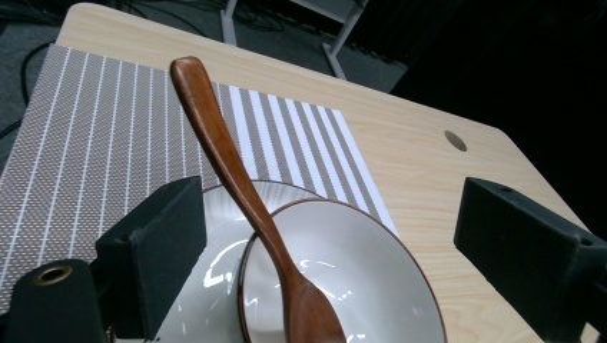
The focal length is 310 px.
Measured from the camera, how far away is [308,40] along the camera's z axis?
222.7 centimetres

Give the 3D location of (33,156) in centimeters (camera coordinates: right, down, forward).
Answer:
(-17.3, -1.0, 19.7)

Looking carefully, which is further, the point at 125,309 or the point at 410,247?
the point at 410,247

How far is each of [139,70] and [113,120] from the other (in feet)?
0.238

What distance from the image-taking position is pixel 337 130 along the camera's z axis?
0.380 meters

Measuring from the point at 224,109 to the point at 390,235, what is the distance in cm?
20.4

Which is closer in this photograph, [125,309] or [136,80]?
[125,309]

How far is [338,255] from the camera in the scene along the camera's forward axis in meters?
0.203

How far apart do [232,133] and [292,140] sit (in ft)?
0.216

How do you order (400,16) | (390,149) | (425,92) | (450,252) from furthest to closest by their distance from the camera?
(400,16)
(425,92)
(390,149)
(450,252)

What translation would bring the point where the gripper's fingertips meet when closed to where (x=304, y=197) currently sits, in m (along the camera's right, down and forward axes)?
(-0.009, 0.011, 0.104)

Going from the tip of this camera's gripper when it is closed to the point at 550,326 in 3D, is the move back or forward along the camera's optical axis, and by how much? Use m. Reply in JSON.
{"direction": "back", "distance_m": 0.045}

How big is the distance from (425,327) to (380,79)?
2423mm

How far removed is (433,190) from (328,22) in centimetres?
230.5

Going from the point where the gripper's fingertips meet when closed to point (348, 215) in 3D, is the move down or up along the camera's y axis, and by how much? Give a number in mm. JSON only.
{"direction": "down", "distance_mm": 19}

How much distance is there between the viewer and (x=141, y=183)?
0.721ft

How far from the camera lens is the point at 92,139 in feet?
0.733

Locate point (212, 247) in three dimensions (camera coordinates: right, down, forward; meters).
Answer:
(-0.057, 0.048, 0.195)

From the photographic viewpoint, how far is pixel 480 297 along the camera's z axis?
31.1cm

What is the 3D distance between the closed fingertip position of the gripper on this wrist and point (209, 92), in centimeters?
5.9

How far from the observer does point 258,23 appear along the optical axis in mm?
2034

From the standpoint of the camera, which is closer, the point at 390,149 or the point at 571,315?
the point at 571,315

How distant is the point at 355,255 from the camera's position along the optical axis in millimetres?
201

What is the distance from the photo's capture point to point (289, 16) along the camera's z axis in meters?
2.295

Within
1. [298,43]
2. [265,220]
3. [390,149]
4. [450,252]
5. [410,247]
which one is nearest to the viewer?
[265,220]

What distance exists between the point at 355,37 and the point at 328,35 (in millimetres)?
229

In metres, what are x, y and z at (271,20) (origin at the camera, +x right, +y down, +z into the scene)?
(-0.225, -1.055, 2.158)
